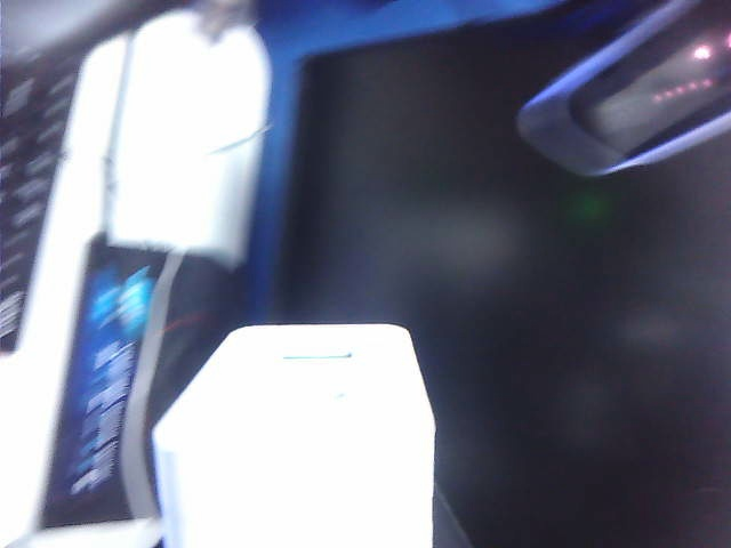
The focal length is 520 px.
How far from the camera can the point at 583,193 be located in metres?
0.347

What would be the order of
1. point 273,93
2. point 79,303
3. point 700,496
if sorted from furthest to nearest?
point 273,93 > point 79,303 > point 700,496

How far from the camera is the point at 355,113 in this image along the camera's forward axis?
0.442m

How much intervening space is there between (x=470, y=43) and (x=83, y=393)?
0.413 m

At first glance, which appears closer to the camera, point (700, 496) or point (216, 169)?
point (700, 496)

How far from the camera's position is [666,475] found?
29.2 centimetres

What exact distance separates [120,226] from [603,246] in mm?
382

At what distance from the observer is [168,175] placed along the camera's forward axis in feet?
1.634

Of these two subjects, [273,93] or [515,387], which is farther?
[273,93]

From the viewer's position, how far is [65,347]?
40.4 centimetres

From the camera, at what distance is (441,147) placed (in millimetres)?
400

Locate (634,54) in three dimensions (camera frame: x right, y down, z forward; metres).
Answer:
(0.049, -0.040, 0.097)

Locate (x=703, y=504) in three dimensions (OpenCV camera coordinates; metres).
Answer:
(0.180, 0.126, 0.282)

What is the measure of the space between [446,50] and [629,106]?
0.353 metres

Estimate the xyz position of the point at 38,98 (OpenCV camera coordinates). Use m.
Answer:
(-0.237, -0.123, 0.370)

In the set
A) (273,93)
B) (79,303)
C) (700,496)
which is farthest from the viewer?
(273,93)

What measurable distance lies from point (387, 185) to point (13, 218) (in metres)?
0.265

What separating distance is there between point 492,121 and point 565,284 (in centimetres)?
13.5

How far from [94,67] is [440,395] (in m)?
0.376

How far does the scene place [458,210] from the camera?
15.05 inches

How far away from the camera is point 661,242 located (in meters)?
0.319

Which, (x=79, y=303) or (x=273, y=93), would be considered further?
(x=273, y=93)

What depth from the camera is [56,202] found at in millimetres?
394
